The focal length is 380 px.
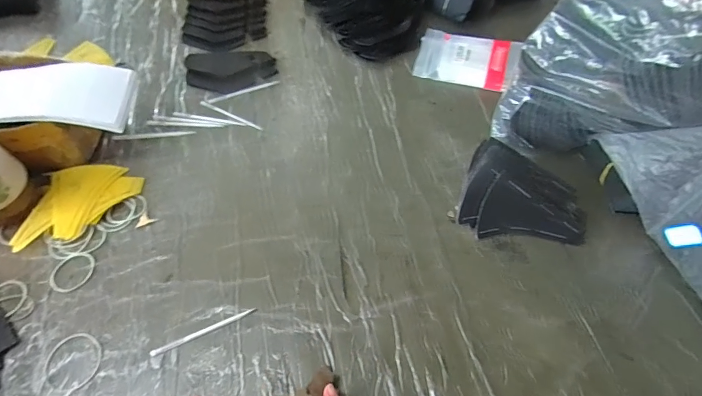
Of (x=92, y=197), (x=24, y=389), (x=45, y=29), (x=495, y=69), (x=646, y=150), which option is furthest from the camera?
(x=45, y=29)

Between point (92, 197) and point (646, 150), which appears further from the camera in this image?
point (92, 197)

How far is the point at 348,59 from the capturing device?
2.103 feet

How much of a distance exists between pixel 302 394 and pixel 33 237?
37.0 cm

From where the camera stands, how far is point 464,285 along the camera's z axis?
431 millimetres

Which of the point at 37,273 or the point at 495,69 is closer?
the point at 37,273

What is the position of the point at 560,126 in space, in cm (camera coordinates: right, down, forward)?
(27.1, -9.2, 49.4)

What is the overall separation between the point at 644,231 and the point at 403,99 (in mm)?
359

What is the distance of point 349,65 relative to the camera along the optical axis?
0.632 metres

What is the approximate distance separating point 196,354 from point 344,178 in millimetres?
270

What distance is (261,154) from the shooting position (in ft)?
1.753

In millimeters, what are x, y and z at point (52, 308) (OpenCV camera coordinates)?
(-325, 120, 414)

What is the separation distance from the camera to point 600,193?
1.580ft

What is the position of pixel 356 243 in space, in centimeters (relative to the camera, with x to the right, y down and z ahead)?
(0.6, 5.5, 46.2)

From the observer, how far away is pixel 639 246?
0.453 metres

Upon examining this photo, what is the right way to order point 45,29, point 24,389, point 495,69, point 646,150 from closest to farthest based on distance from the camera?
point 24,389
point 646,150
point 495,69
point 45,29

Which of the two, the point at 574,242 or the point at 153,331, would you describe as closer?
the point at 153,331

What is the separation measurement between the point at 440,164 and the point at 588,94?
0.633 ft

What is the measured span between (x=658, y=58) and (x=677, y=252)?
216 mm

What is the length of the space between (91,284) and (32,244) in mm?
96

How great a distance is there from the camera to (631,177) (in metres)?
0.442

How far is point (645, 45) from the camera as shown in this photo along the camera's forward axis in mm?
392

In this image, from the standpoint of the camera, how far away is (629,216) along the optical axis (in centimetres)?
46.8
